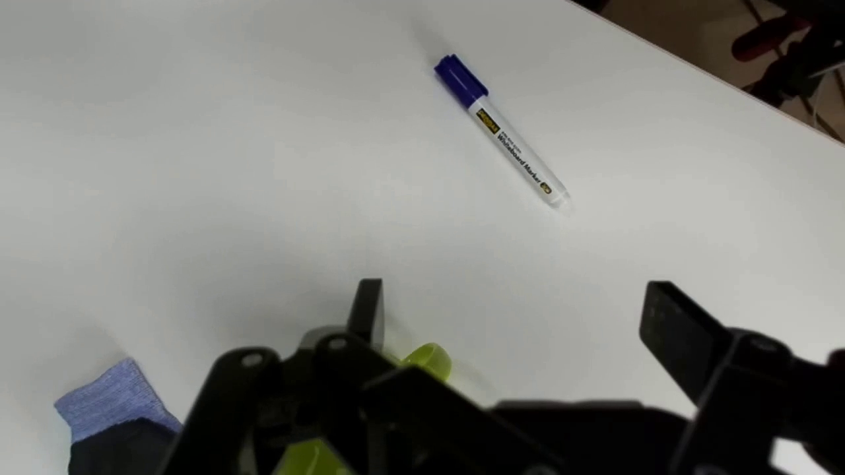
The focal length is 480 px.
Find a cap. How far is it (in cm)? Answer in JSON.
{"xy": [465, 84], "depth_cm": 33.8}
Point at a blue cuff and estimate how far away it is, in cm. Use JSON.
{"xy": [113, 401], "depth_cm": 35.8}
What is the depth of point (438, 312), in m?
0.36
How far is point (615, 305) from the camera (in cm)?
35.0
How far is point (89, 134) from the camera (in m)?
0.36
